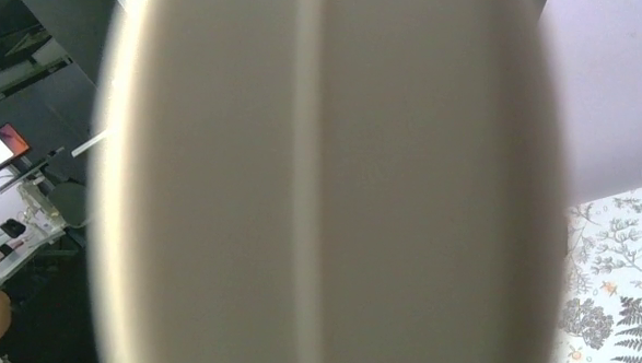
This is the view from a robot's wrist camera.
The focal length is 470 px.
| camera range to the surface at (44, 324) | 1.29 metres. |
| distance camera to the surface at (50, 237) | 3.10 metres. |
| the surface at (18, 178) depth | 3.32 metres. |
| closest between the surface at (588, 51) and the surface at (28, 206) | The surface at (588, 51). |
